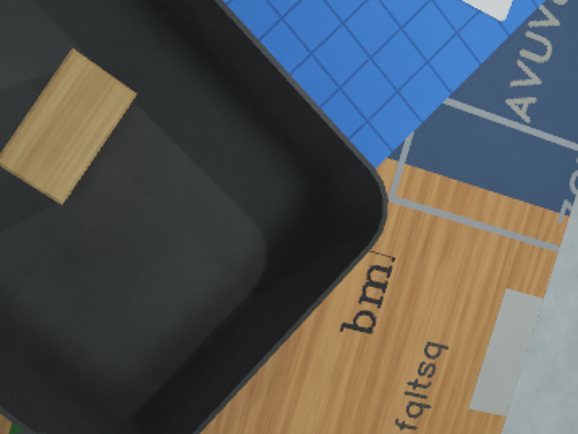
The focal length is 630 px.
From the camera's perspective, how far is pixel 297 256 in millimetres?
337

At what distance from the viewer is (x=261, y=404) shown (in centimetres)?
35.1

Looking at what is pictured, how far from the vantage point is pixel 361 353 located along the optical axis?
36.6 centimetres

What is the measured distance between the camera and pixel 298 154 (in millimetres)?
338

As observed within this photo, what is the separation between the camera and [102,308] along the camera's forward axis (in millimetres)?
316

